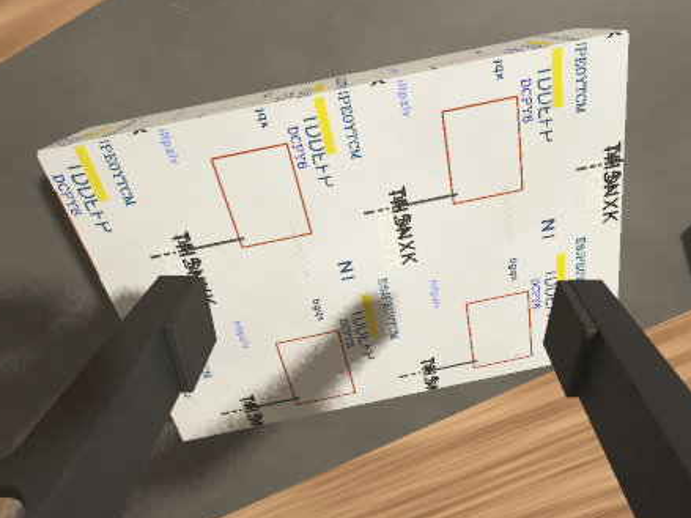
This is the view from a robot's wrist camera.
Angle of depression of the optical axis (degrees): 61°
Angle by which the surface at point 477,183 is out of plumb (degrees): 90°
